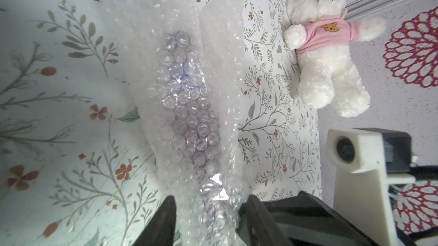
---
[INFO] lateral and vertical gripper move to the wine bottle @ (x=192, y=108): Left 16 mm, then up 35 mm.
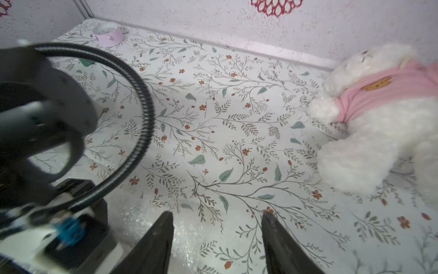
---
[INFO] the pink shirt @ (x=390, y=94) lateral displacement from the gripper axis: Right 294 mm.
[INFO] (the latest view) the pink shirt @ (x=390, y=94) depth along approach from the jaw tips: 202 mm.
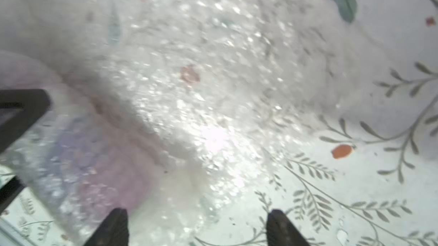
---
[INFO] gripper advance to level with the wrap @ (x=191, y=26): 95 mm.
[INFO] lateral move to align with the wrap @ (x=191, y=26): Left 5 mm.
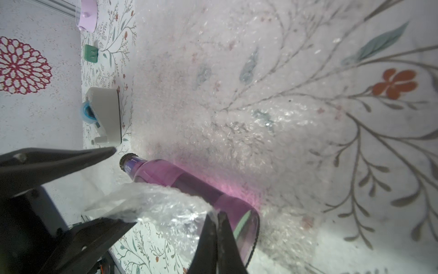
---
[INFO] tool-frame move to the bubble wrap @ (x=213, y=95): Left 5 mm, then up 50 mm, then forward 101 mm.
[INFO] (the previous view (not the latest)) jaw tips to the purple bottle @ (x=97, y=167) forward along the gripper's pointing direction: 51 mm.
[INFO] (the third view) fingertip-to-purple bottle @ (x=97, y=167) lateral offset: Left 64 mm.
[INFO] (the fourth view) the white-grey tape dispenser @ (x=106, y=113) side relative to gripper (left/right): Left.
